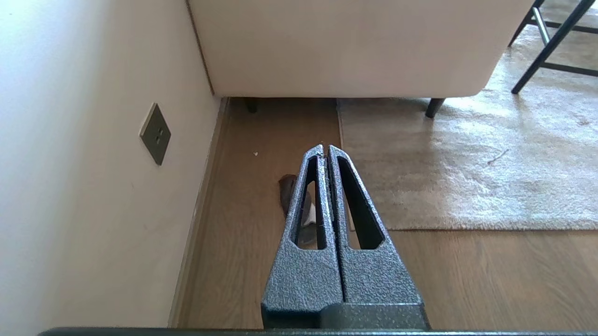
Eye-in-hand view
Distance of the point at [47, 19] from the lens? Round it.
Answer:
0.32m
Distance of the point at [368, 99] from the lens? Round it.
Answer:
1.15m
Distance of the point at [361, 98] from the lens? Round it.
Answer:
1.15m
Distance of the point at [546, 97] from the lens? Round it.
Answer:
1.18m
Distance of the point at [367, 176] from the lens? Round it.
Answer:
0.94m
